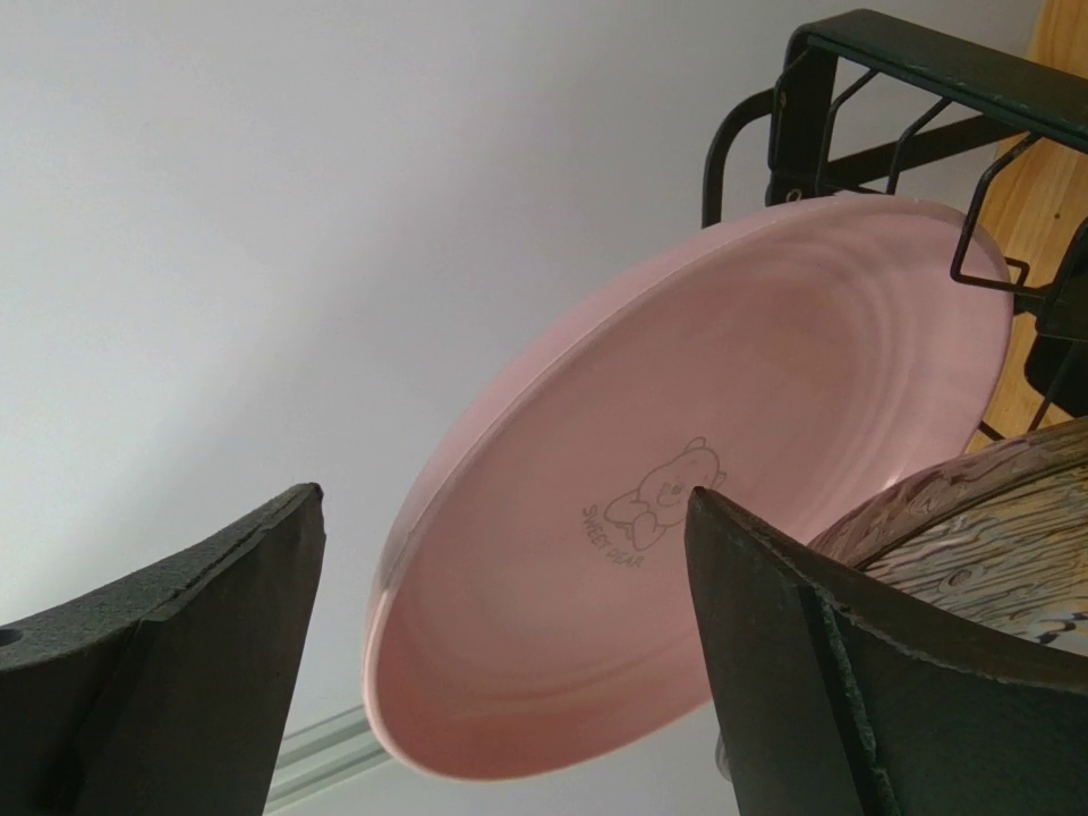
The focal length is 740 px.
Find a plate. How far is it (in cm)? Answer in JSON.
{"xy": [729, 442], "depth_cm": 20.9}
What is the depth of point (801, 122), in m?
0.217
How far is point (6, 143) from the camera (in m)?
0.252
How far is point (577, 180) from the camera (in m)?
0.335
